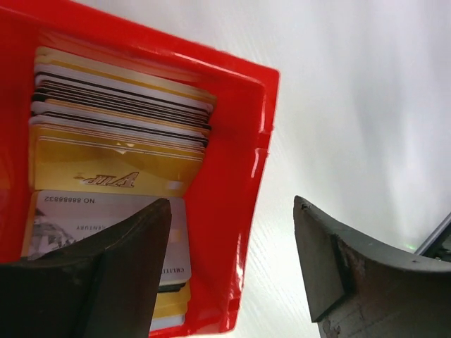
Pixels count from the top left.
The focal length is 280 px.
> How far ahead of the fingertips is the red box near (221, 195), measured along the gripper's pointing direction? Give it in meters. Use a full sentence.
The axial distance from the jaws to the red box near (221, 195) is 0.006 m.
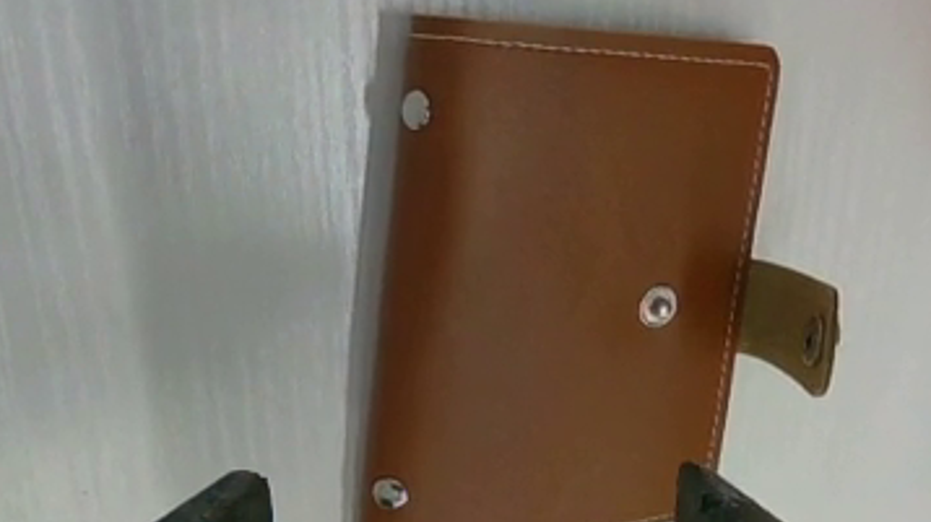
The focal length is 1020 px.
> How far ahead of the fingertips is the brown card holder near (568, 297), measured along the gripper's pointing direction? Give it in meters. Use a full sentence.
The axial distance from the jaws to the brown card holder near (568, 297) is 0.055 m.
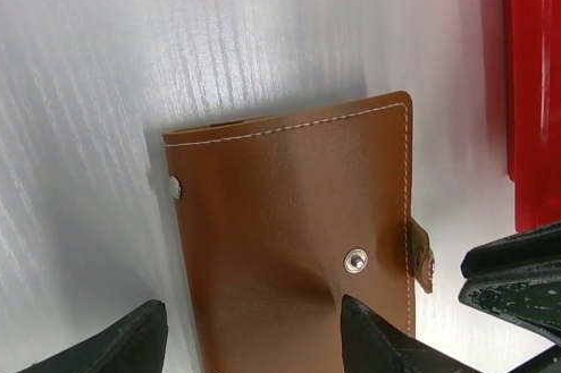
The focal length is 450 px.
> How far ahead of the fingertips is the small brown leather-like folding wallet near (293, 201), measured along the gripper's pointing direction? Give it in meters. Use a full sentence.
The axial distance from the jaws to the small brown leather-like folding wallet near (293, 201) is 0.020 m.
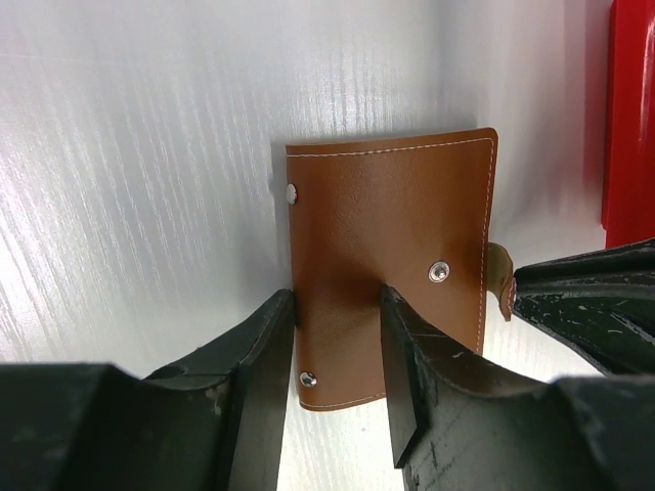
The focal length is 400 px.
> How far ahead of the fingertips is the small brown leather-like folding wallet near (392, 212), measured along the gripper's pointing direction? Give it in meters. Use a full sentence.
The axial distance from the jaws to the small brown leather-like folding wallet near (392, 212) is 0.016 m.
